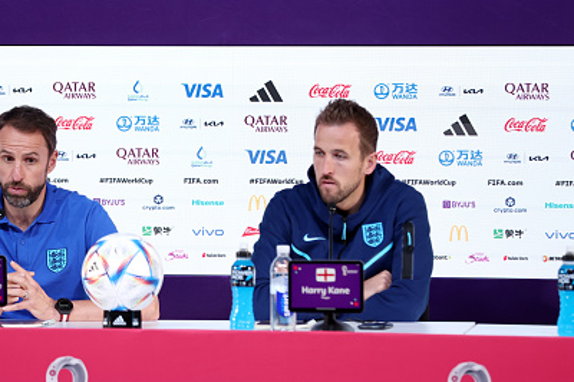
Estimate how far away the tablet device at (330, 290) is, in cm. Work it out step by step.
Edges: (288, 286), (363, 286)
True span ≈ 21.5 cm
Apparent span = 363 - 288 = 75 px
Focal length ≈ 1990 px
Distance = focal length * true span / apparent span = 1990 * 21.5 / 75 = 570.5 cm
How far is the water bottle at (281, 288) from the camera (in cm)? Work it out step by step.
Edges: (283, 244), (282, 330)
True span ≈ 26.3 cm
Apparent span = sqrt((283 - 282)^2 + (330 - 244)^2) = 86 px
Distance = focal length * true span / apparent span = 1990 * 26.3 / 86 = 608.6 cm
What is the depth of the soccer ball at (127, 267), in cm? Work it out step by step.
Edges: (81, 271), (164, 271)
True span ≈ 24.3 cm
Apparent span = 164 - 81 = 83 px
Distance = focal length * true span / apparent span = 1990 * 24.3 / 83 = 582.6 cm
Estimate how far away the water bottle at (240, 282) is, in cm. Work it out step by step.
Edges: (242, 244), (242, 330)
True span ≈ 25.9 cm
Apparent span = 330 - 244 = 86 px
Distance = focal length * true span / apparent span = 1990 * 25.9 / 86 = 599.3 cm
